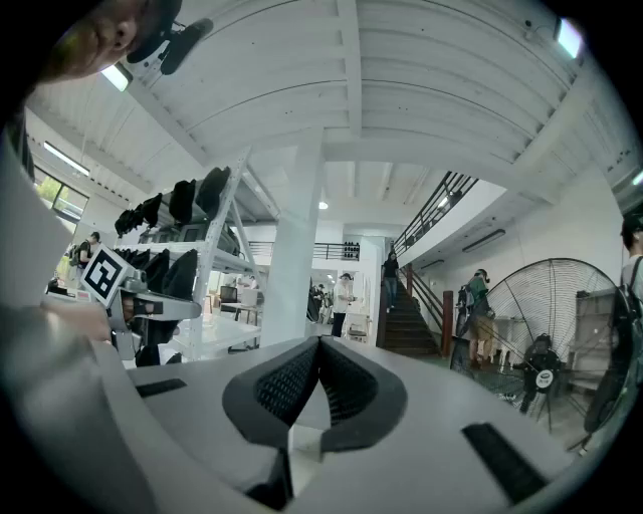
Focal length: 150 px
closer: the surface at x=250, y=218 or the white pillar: the white pillar
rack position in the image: x=209, y=252
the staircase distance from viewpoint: 328.9 centimeters
